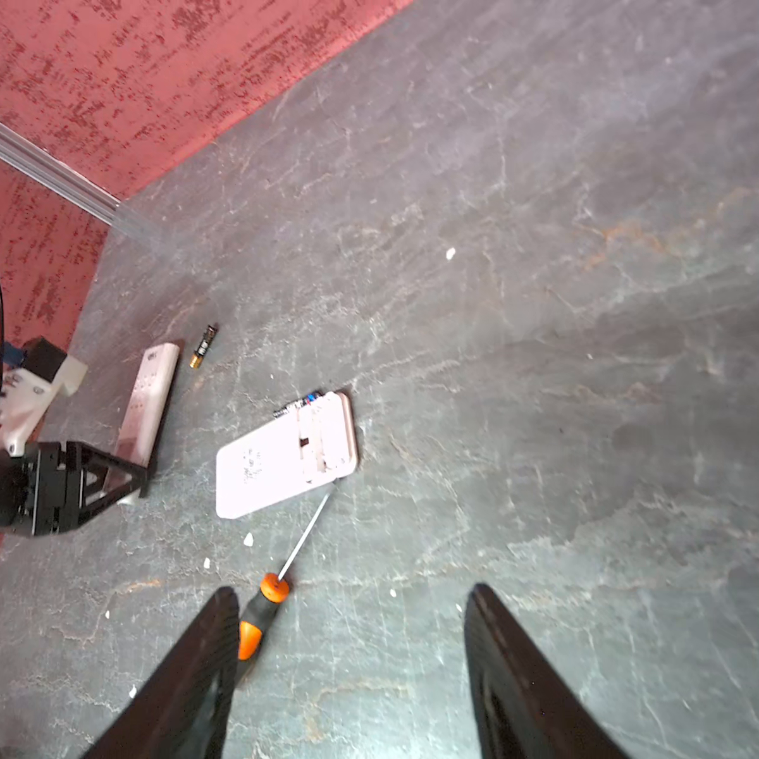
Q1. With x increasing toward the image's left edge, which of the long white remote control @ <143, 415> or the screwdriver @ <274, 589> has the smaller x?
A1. The screwdriver

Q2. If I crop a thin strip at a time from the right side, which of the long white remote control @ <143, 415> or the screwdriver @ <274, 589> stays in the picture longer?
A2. The long white remote control

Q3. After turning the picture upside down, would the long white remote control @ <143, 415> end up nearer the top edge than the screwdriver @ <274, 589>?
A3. No

